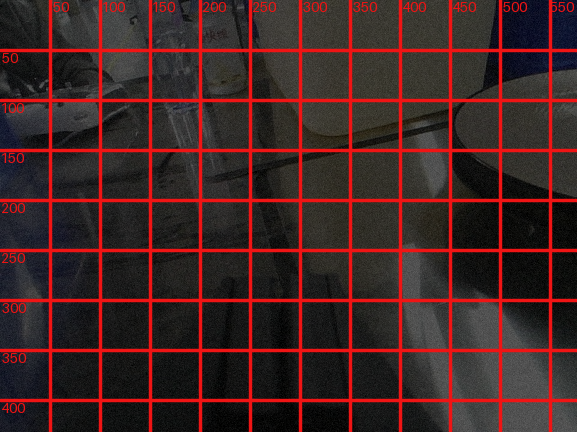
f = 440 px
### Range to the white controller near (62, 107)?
60.7 cm or so.

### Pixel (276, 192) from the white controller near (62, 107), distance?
35.1 cm or so.

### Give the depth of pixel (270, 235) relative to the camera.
Estimated at 38.6 cm.

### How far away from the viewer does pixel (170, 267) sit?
The depth is 37.0 cm.

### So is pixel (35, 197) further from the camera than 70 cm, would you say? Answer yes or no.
No

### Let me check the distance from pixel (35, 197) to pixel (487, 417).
Estimated: 48.7 cm.

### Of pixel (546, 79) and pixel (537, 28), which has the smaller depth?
I'd say pixel (546, 79).

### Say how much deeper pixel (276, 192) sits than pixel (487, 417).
About 21.3 cm.

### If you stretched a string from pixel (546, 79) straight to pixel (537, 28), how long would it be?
Just about 14.7 cm.

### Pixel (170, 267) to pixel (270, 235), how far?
My estimate is 8.8 cm.

